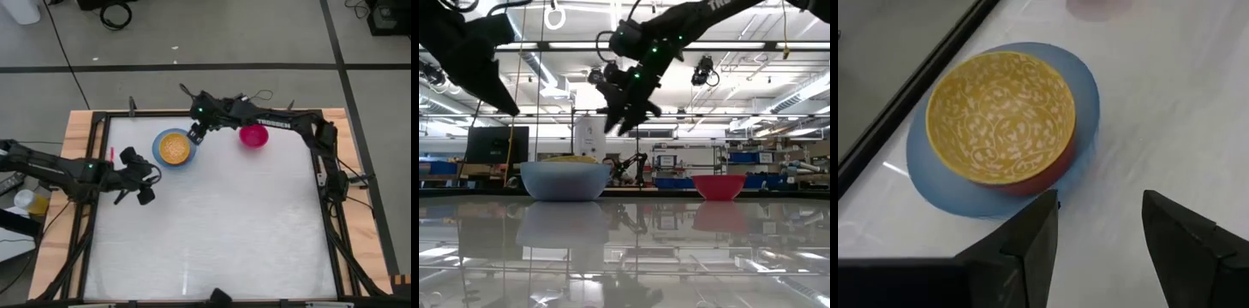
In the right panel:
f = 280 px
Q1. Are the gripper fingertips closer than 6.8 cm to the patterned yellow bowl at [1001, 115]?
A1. No.

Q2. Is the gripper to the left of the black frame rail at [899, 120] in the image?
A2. No.

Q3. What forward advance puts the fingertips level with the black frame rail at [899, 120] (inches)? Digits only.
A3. 9.4

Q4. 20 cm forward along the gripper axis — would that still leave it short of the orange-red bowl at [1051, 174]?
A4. No.

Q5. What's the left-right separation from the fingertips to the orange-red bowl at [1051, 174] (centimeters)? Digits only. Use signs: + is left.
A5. 3.2

